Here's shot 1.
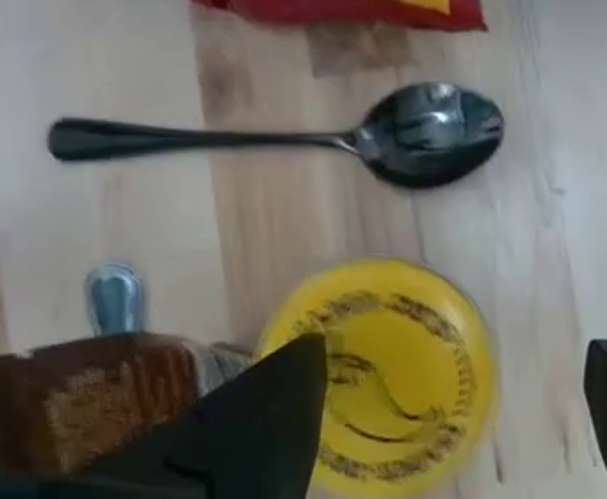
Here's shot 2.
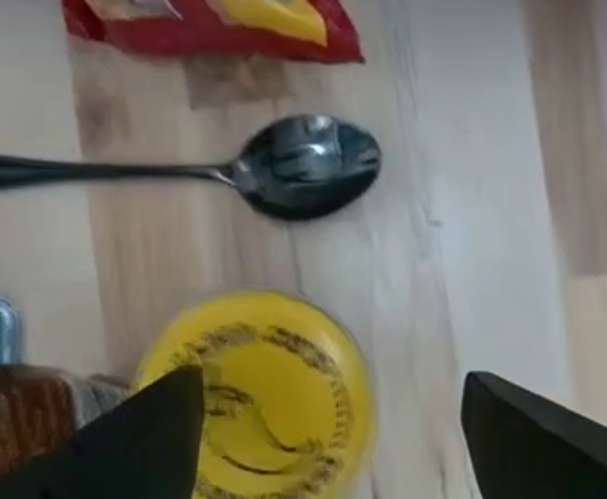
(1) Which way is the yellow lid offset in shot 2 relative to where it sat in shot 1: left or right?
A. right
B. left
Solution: B. left
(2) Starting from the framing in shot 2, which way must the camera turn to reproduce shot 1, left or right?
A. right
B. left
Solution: B. left
